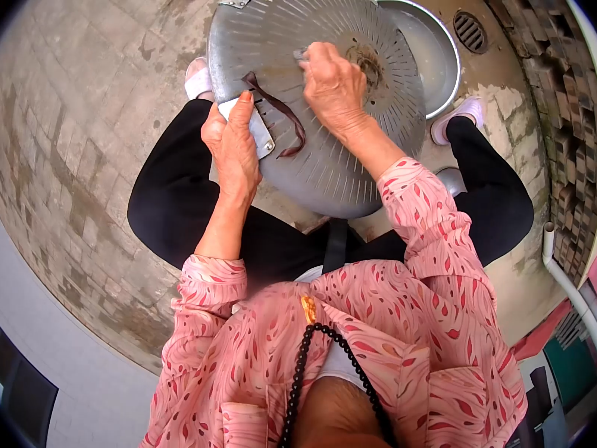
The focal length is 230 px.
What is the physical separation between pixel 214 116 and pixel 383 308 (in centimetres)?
26.5

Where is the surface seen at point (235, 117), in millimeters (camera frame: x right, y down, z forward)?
(-63, -106, 207)

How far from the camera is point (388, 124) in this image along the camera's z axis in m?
0.357

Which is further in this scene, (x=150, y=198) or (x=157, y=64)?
(x=157, y=64)

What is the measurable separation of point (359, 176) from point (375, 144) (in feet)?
0.347

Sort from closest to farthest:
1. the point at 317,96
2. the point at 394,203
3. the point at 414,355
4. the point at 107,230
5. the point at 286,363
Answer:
the point at 414,355
the point at 286,363
the point at 317,96
the point at 394,203
the point at 107,230

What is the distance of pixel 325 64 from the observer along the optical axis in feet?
0.642

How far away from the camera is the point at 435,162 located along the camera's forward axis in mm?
600

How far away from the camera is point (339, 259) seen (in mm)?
350

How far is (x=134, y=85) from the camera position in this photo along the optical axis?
46.5 cm

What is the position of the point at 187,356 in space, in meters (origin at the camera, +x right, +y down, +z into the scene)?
(-0.116, 0.139, 0.191)

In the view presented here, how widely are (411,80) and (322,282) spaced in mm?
463

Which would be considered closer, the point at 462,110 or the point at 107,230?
the point at 462,110

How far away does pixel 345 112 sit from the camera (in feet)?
0.752

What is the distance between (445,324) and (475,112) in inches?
24.16

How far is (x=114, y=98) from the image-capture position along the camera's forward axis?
18.81 inches

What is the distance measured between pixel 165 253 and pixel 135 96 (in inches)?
23.08

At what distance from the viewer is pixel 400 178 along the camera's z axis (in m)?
0.236

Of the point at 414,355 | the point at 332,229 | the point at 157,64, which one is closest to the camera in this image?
the point at 414,355

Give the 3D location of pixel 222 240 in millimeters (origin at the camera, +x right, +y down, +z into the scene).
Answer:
(-86, 19, 252)

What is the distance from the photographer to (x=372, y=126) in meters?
0.242

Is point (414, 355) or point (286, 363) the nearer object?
point (414, 355)

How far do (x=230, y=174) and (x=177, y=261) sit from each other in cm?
14.2
